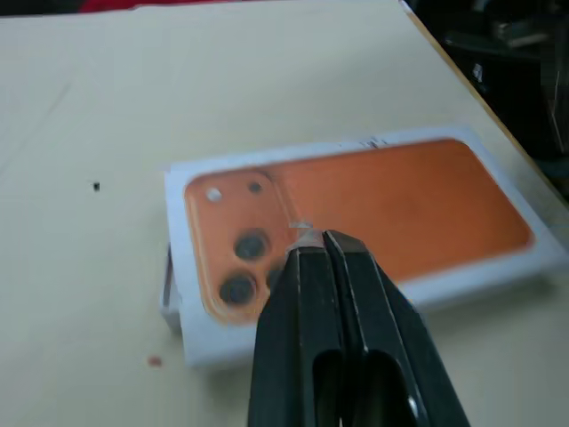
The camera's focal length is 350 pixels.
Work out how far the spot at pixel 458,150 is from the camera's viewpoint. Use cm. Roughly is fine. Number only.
21

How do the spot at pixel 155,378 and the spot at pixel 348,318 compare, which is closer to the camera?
spot at pixel 348,318

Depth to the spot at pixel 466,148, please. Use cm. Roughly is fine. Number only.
21

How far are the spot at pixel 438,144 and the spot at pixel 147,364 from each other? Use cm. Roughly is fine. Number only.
20

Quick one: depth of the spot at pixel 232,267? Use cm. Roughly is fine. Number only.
15

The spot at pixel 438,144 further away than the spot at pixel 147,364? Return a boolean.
True

